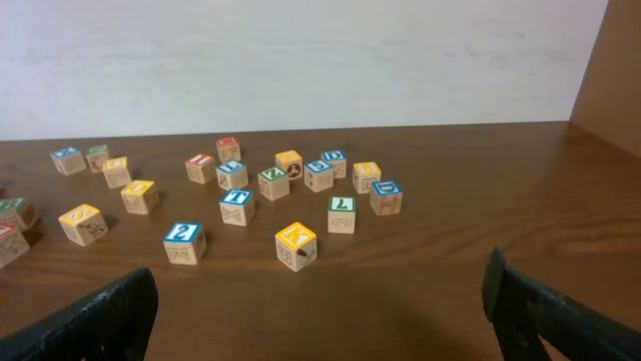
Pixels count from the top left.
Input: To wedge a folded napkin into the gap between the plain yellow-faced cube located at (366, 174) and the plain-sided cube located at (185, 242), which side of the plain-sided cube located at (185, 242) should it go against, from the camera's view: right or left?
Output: right
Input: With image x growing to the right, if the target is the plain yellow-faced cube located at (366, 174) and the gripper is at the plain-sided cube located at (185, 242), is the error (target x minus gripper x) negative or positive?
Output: positive
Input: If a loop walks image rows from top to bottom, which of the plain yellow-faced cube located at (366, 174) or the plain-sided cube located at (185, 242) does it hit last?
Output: the plain-sided cube
